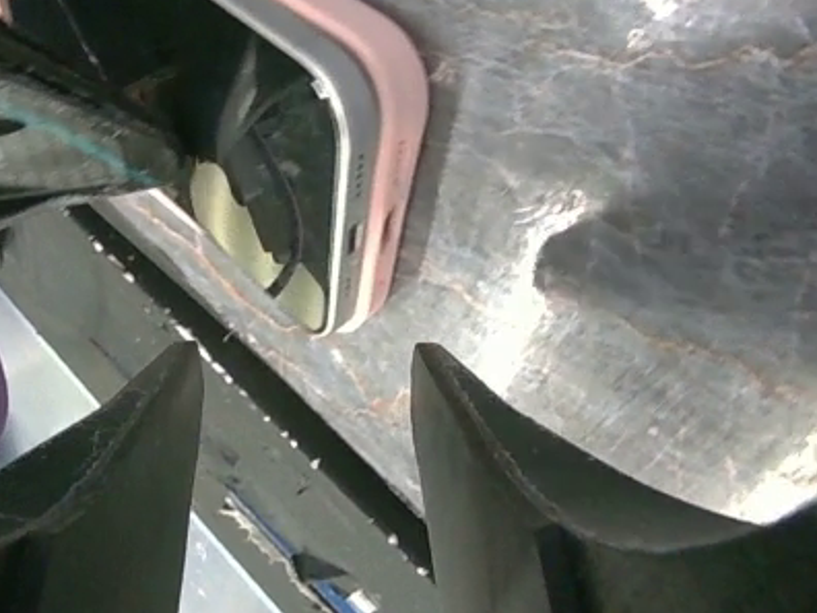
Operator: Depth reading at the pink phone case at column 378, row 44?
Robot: Relative to the camera, the pink phone case at column 378, row 44 sits at a depth of 5.3 in.
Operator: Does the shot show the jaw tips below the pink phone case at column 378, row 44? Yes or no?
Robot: Yes.
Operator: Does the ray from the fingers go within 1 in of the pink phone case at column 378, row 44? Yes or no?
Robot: No
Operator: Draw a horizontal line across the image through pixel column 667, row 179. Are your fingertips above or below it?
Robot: The fingertips appear below pixel column 667, row 179 in the image.
